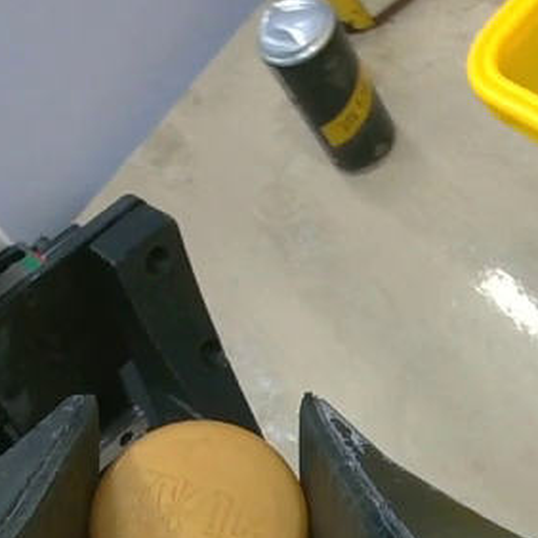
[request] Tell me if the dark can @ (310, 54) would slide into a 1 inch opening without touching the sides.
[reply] no
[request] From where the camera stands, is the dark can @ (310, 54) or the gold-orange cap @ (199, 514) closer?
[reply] the gold-orange cap
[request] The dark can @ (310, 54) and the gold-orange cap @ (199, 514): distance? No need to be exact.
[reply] approximately 17 inches
